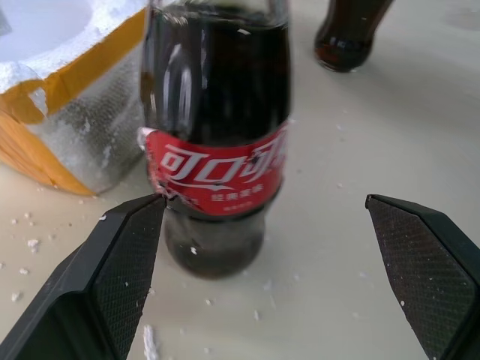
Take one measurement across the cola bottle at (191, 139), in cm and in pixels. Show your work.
Actual span ≈ 5.1 cm
Endpoints: (140, 139), (285, 139)
Apparent span = 285 − 140 = 145 px
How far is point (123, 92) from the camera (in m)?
0.162
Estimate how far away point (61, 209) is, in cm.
18.7
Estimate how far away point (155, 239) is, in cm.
9.0
